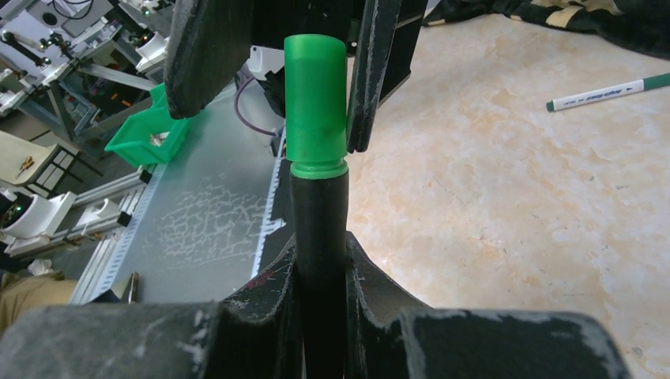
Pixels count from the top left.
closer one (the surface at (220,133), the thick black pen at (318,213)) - the thick black pen at (318,213)
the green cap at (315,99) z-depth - 0.082 m
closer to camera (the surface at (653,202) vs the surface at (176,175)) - the surface at (653,202)
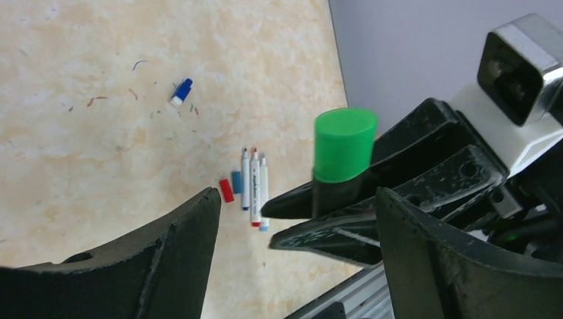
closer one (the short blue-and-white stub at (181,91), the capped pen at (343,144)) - the capped pen
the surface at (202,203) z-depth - 0.126 m
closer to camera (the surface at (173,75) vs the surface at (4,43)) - the surface at (4,43)
